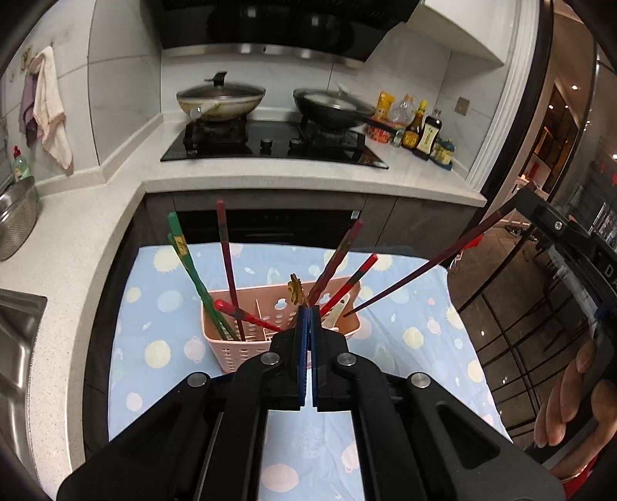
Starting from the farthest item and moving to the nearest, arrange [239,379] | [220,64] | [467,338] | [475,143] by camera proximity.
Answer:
[475,143] > [220,64] > [467,338] > [239,379]

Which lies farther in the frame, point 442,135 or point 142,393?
point 442,135

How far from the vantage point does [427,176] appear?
0.85 metres

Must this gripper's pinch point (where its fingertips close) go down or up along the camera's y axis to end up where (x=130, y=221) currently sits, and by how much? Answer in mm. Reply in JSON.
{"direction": "up", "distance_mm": 103}

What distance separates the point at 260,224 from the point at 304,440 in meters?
0.60

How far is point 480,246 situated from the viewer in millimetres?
2052

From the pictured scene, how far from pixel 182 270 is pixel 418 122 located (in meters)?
1.14

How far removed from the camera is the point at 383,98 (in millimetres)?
976

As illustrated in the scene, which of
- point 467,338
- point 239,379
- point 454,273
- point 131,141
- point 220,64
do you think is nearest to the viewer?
point 239,379

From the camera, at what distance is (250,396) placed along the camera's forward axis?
0.192ft

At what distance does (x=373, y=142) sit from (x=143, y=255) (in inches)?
40.16

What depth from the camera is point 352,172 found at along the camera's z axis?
69.5cm

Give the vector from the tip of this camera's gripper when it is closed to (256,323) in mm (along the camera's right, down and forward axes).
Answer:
(-50, 36, 87)

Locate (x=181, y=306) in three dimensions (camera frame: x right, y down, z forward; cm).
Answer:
(-21.6, 9.6, 35.1)

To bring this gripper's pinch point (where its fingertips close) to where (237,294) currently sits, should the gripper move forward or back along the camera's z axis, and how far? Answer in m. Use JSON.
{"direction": "forward", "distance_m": 0.118}

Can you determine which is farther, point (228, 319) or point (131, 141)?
point (131, 141)

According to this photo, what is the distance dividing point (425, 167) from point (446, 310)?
2.339 ft

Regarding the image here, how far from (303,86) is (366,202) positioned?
0.66 meters

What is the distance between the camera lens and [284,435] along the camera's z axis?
25.0cm

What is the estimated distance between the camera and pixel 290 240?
80.7cm

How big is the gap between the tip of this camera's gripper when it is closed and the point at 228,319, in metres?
0.18

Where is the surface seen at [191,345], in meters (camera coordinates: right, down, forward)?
(-0.181, 0.147, 0.312)

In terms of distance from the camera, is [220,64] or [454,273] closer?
[220,64]

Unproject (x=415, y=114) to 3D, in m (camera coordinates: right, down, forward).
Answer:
(0.545, -0.695, 0.987)

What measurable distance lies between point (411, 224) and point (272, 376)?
0.92 meters

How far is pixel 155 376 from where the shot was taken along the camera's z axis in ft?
0.85

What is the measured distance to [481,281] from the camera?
1659mm
